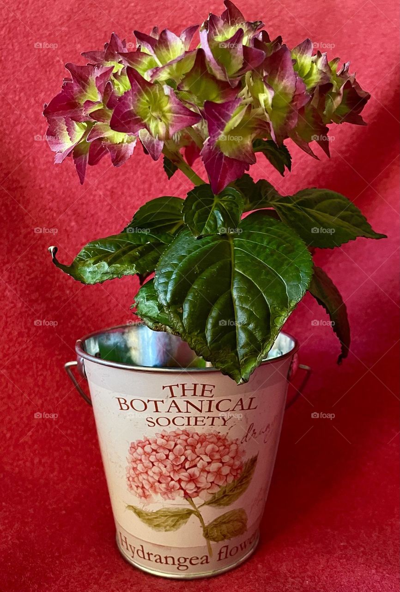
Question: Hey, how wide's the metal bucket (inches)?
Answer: 5 inches.

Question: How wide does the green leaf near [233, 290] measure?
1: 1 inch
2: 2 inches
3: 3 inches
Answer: 3: 3 inches

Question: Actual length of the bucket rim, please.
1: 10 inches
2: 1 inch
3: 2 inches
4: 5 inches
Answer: 4: 5 inches

